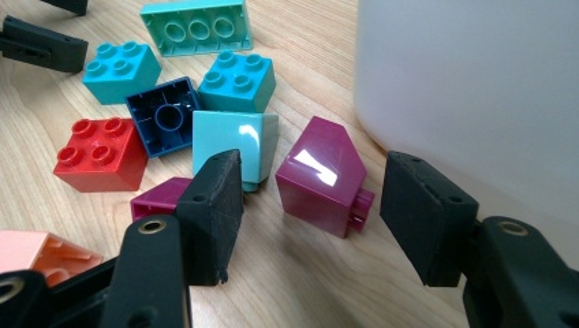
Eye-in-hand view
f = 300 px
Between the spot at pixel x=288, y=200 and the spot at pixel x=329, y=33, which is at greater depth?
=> The spot at pixel x=329, y=33.
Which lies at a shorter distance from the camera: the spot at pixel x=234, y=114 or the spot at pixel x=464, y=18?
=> The spot at pixel x=464, y=18.
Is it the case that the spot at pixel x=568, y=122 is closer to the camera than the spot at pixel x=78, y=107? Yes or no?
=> Yes.
